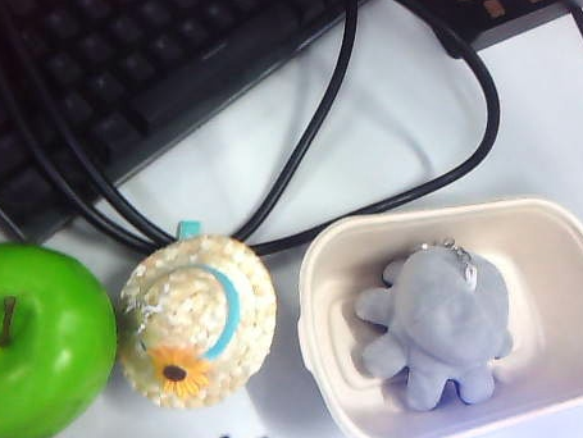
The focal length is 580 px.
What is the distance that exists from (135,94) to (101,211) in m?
0.062

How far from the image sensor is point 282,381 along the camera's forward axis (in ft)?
0.993

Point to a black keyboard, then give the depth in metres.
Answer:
[136,22], 0.302 metres

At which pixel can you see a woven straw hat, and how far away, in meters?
(197, 318), 0.233 meters

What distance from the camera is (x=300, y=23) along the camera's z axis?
33.9 centimetres

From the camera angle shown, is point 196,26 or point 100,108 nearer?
point 100,108

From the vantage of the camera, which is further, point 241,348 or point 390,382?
point 390,382

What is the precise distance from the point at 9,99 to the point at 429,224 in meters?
0.214

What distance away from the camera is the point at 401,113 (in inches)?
15.14

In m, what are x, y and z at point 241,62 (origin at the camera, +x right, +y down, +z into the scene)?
(-0.027, -0.086, 0.318)

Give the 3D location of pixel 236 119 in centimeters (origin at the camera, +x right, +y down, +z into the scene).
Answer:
(-3.3, -5.9, 34.4)

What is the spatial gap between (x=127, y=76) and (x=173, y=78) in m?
0.023

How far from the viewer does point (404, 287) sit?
300 mm

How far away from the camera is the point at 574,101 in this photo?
440mm

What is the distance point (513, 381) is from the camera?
0.334 m

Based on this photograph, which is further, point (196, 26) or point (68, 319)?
point (196, 26)

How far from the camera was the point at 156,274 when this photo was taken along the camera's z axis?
0.262 meters

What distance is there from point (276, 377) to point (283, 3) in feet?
0.686

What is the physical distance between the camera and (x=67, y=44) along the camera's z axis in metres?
0.288
